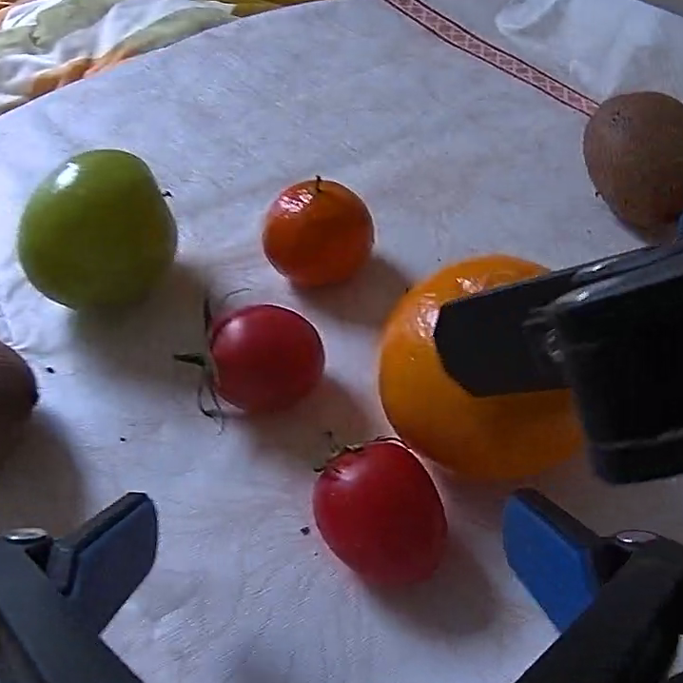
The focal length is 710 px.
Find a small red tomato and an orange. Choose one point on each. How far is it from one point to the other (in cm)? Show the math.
Small red tomato: at (380, 517), depth: about 16.2 cm
Orange: at (476, 437), depth: about 16.5 cm
Difference across the image: about 2.9 cm
Depth difference = 16.5 - 16.2 = 0.3 cm
Total distance = sqrt(difference across the image^2 + depth difference^2) = sqrt(2.9^2 + 0.3^2) = 2.9 cm
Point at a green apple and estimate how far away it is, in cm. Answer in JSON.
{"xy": [95, 226], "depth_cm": 21.5}
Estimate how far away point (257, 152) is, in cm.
30.6
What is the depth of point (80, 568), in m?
0.103
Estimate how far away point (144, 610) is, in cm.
16.8
